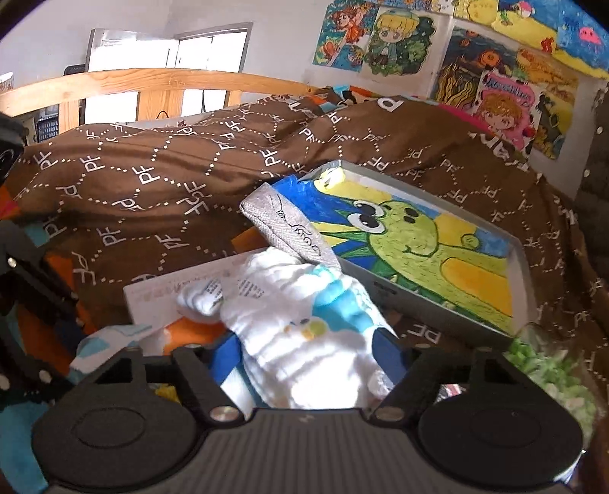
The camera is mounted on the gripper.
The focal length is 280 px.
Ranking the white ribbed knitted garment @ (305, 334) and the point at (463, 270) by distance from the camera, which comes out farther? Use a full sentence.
Of the pair the white ribbed knitted garment @ (305, 334) and the point at (463, 270), the one farther out is the point at (463, 270).
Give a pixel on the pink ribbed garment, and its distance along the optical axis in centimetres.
I can't answer that: there isn't a pink ribbed garment in the photo.
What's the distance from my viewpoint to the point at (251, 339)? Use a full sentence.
The image puts the point at (251, 339) at a depth of 14.6 cm.
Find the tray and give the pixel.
(419, 243)
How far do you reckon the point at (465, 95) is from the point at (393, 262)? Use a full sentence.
A string stretched from the point at (465, 95) to the point at (393, 262) would measure 88.8 cm.
